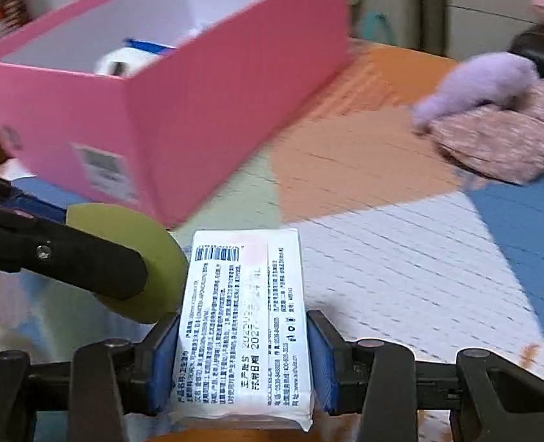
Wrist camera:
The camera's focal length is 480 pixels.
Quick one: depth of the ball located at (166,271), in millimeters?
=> I'd estimate 181mm.
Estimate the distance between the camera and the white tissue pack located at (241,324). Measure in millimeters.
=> Looks like 136mm.
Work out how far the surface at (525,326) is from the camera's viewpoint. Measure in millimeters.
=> About 216mm from the camera.
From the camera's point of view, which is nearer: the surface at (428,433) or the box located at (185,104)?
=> That would be the surface at (428,433).
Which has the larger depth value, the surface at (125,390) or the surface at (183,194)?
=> I think the surface at (183,194).
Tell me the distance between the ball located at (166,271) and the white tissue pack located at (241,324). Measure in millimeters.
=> Close to 57mm.
